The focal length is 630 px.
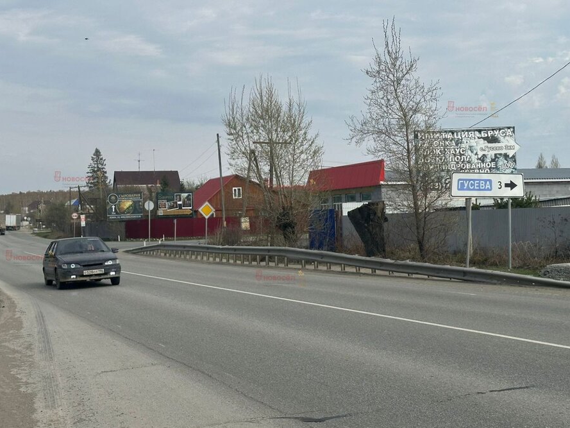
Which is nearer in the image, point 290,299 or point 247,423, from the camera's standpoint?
point 247,423

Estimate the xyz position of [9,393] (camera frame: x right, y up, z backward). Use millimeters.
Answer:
(-2994, -1954, -6949)

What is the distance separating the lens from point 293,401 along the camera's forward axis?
611 cm

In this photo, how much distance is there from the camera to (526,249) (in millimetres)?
20054

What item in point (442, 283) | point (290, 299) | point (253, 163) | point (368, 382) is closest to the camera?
point (368, 382)

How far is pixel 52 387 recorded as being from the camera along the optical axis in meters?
7.17

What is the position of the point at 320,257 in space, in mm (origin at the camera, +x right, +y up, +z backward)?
(1268, -1539, -22340)

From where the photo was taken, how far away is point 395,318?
10.8 m

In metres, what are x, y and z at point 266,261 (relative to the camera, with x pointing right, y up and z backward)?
(-0.79, -2.02, -26.94)

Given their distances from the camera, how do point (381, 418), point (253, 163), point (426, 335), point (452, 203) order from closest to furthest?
point (381, 418), point (426, 335), point (452, 203), point (253, 163)

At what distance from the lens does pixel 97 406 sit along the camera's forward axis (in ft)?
20.8

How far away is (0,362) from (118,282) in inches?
414

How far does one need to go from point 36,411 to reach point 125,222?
64778 mm

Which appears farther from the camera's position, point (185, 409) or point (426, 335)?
point (426, 335)

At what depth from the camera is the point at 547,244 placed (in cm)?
2037

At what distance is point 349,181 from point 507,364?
40.8 m

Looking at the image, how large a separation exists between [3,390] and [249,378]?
2.73 m

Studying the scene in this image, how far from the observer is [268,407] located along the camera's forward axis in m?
5.96

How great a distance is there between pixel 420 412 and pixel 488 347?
290cm

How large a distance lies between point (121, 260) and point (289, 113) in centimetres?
1220

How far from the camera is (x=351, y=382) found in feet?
21.9

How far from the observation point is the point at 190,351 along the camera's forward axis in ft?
28.7

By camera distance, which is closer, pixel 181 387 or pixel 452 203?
pixel 181 387
